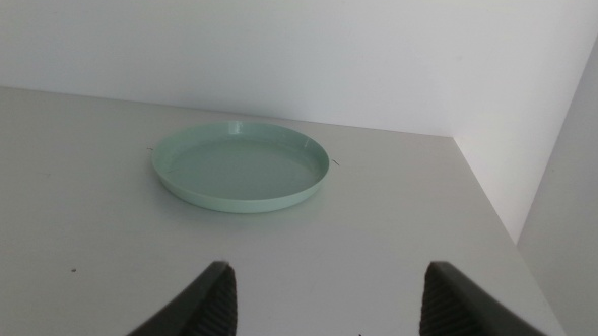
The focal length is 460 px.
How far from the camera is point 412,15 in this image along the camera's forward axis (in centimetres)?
57.3

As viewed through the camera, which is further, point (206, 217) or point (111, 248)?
point (206, 217)

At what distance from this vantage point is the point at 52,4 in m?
0.598

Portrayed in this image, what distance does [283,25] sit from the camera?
1.931 ft

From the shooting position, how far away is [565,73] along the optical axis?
0.597 meters

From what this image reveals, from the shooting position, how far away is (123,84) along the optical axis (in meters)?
0.642

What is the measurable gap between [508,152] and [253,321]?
0.492m

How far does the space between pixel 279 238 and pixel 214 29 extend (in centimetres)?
32.5

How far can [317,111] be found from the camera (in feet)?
2.107

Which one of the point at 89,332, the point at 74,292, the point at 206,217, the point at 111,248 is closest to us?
the point at 89,332

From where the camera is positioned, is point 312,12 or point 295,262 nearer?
point 295,262

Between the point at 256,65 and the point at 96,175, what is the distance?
255 millimetres

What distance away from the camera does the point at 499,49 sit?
1.925 ft

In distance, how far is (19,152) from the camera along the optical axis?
485 millimetres

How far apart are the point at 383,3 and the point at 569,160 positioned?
0.324 meters

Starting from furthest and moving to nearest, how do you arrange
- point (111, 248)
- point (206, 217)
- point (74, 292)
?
point (206, 217) > point (111, 248) > point (74, 292)

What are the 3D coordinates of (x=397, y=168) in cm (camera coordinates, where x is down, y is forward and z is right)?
(0.0, 54.4, 11.7)

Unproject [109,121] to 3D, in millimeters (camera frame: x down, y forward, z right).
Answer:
(-58, 578, -235)

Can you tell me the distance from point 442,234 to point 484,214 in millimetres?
71

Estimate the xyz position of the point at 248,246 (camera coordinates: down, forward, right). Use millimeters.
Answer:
(65, 384, -42)

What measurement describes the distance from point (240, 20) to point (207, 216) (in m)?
0.289

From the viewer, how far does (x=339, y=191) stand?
0.481 meters

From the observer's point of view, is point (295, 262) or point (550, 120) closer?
point (295, 262)
